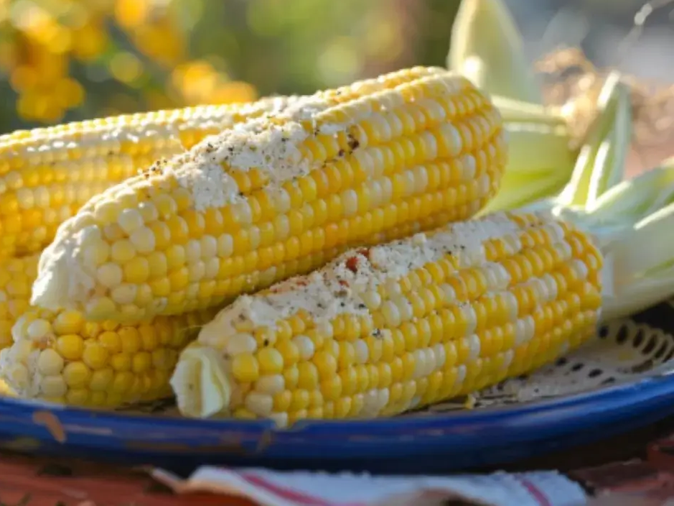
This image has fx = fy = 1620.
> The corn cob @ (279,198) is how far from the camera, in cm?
50.1
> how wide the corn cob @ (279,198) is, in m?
0.049
